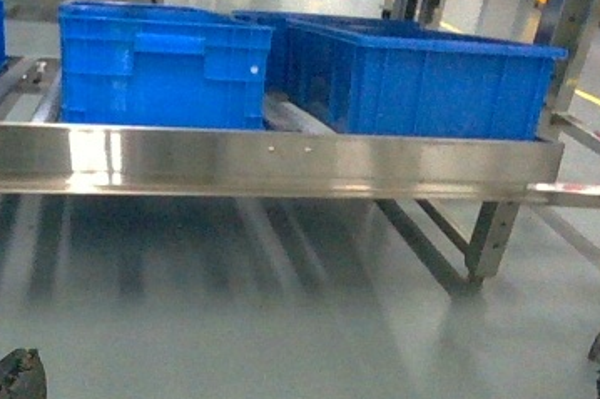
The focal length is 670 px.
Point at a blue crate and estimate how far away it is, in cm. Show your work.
Pixel: (141, 64)
Edge pixels: (63, 61), (264, 72)
Size in pixels = √((264 − 63)² + (72 − 61)²) = 201 px
Actual size ≈ 30.5 cm
Depth = focal length × actual size / size in pixels = 670 × 30.5 / 201 = 101.7 cm
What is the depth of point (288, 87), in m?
1.454
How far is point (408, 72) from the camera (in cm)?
104.7
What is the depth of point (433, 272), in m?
1.486
